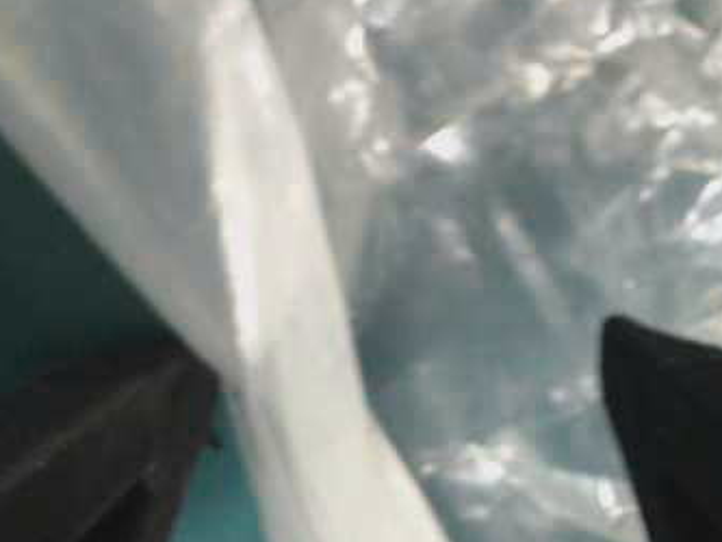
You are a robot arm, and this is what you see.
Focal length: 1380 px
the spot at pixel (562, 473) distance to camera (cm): 19
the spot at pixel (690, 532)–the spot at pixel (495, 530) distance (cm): 6
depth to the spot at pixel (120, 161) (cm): 17
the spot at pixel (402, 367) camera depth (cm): 19
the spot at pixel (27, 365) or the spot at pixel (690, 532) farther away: spot at pixel (27, 365)
